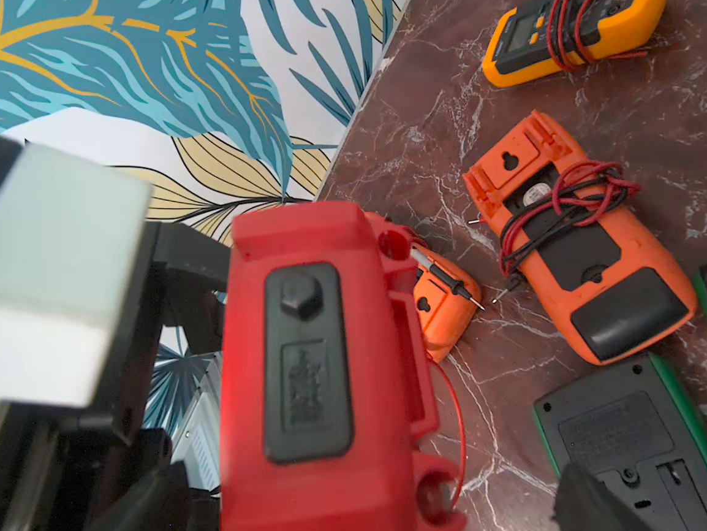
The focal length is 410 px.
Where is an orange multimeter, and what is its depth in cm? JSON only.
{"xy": [609, 282], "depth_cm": 26.0}
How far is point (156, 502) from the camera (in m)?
0.08
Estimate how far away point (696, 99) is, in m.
0.29
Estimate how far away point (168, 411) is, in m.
0.69
